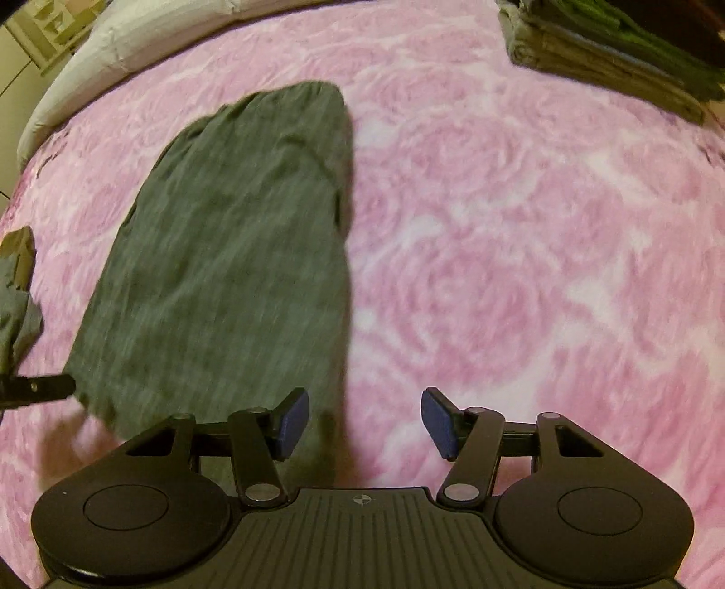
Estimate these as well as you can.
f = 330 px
Q: quick q: the garment seen at [226, 253] under 0.4 m from the cam?
Options: Yes | No
A: Yes
Q: The point at [245, 56] is less than 0.7 m from camera, true?
Options: Yes | No
A: Yes
Q: Determine the additional camera distance of the point at [367, 93] over the point at [443, 470].
Options: 0.02 m | 0.06 m | 0.13 m | 0.03 m
A: 0.13 m
Q: I'd like to know which is nearer the camera: the point at [351, 261] or the point at [400, 26].
Options: the point at [400, 26] | the point at [351, 261]
A: the point at [351, 261]
Q: depth of the point at [254, 448]
Options: 0.76 m | 0.08 m | 0.16 m | 0.35 m
A: 0.08 m
